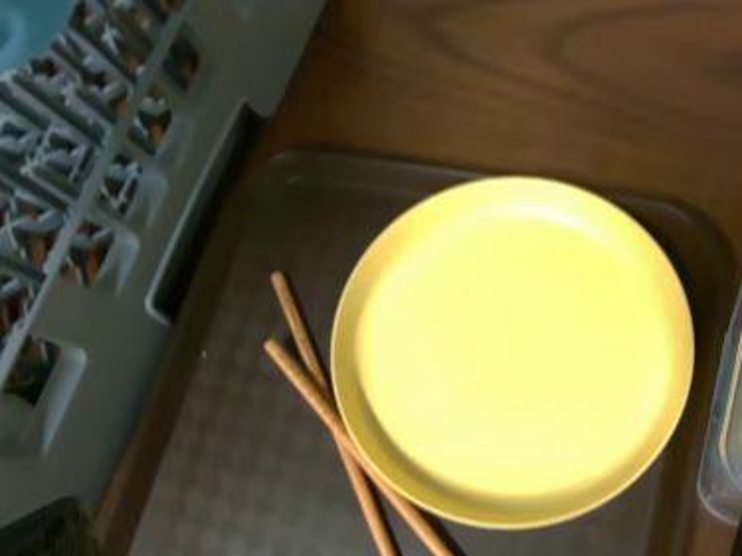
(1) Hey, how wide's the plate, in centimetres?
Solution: about 18.6cm
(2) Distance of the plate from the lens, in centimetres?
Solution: about 35.0cm
